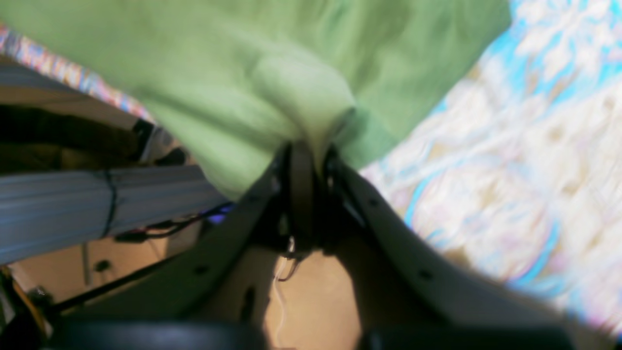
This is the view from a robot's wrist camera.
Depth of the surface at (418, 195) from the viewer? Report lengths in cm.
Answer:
About 19.1 centimetres
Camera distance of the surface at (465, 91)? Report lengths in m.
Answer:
About 0.172 metres
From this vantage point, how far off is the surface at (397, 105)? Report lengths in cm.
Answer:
About 16.4 centimetres
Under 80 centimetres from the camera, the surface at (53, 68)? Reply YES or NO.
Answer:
YES
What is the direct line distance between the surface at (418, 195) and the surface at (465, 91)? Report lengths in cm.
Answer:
About 7.5 centimetres
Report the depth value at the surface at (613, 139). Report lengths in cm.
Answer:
About 14.8 centimetres
